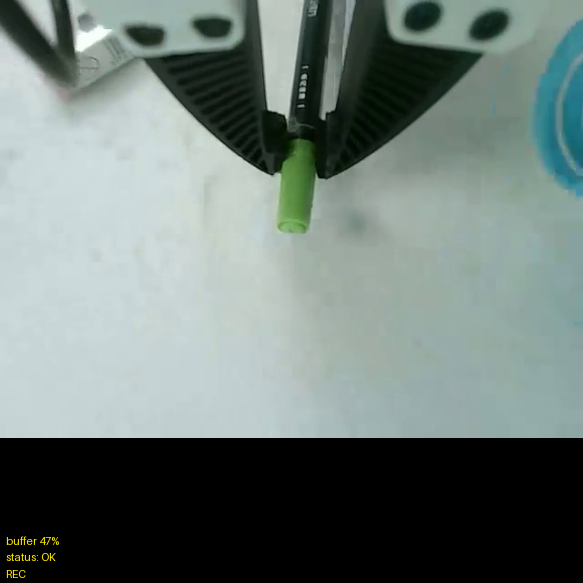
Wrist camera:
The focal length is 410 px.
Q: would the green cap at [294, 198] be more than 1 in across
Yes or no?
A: no
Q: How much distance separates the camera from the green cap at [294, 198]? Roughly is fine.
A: 5 in
